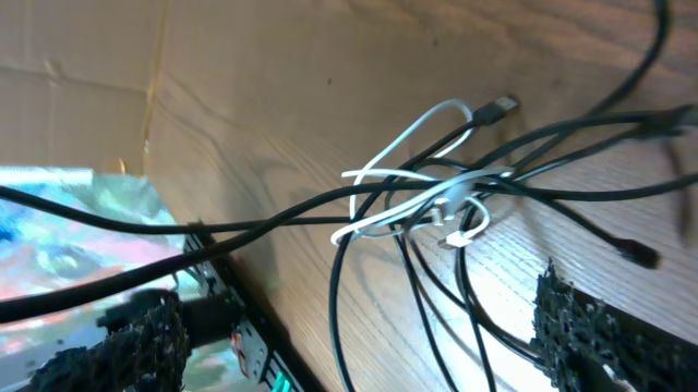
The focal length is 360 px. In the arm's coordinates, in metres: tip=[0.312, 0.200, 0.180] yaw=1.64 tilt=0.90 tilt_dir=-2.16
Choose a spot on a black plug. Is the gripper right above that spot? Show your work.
Black plug: at (636, 252)
Spot straight below the gripper: (553, 263)
Offset right in the image ≈ 0.043 m
Offset up in the image ≈ 0.011 m
Image right, in the arm's axes = (cos(yaw), sin(yaw)) = (cos(1.64), sin(1.64)) = (-0.069, 0.998)
Image up, in the arm's axes = (-sin(yaw), cos(yaw)) = (-0.998, -0.069)
Move = offset right × image right + offset up × image up = 0.043 × (-0.069, 0.998) + 0.011 × (-0.998, -0.069) = (-0.014, 0.042) m
Target = tip + move = (0.312, 0.200) + (-0.014, 0.042) = (0.298, 0.242) m
Length of the move = √((-0.014)² + 0.042²) = 0.044 m
Lined up (within 0.02 m)? 0.044 ≥ 0.02, so no
